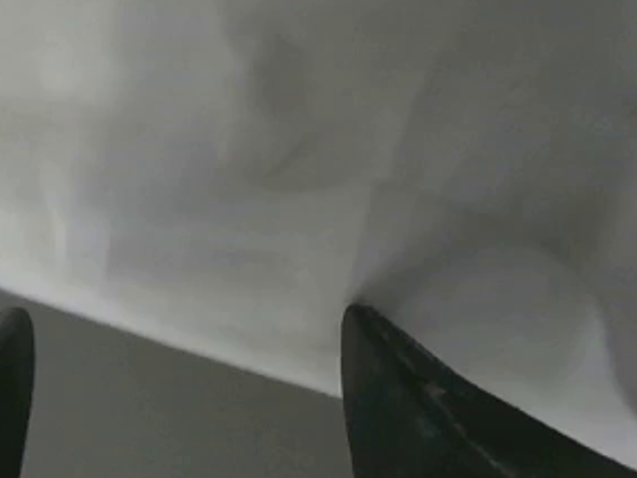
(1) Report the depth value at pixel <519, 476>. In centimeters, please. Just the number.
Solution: 8.2
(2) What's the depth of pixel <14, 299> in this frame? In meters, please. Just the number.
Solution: 0.181
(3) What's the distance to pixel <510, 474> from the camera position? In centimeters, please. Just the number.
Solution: 8.3
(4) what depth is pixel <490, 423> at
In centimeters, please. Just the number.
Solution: 9.7
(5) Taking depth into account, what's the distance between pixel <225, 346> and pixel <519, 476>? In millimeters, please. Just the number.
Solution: 93
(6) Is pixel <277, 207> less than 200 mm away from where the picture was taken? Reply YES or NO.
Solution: YES
